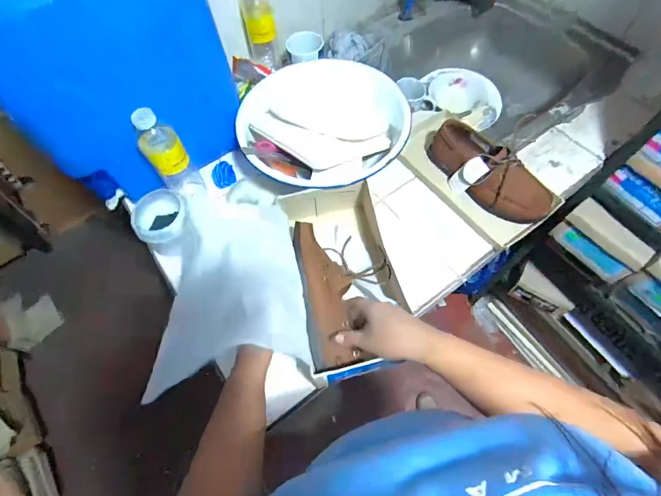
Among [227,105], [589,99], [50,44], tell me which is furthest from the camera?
[589,99]

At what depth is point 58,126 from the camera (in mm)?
523

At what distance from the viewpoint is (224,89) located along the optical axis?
0.652m

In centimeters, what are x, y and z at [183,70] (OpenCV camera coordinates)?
(-25.0, -30.1, 60.6)

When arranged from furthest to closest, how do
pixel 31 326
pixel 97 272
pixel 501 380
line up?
pixel 97 272, pixel 31 326, pixel 501 380

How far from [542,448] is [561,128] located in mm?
778

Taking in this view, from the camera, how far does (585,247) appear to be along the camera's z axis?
2.598ft

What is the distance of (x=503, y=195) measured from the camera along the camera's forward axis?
2.048 feet

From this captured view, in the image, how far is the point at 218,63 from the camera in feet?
2.049

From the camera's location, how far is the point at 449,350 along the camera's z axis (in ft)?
1.314

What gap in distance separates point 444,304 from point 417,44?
3.027 ft

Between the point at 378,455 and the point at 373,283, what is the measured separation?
0.337 meters

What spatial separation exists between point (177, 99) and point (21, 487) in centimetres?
120.1

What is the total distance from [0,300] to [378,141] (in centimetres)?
169.6

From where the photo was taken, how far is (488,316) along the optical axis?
1346 mm

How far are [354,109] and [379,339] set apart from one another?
0.481 m

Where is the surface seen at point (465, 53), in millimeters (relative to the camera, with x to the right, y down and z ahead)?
(396, -573, 1051)

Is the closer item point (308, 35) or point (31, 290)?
point (308, 35)

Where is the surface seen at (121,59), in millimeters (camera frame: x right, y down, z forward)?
(-320, -289, 546)

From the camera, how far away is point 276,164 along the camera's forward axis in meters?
0.652

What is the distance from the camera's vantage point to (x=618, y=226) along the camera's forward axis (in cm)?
74.3

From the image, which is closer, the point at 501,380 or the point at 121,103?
the point at 501,380

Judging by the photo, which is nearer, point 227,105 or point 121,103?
point 121,103
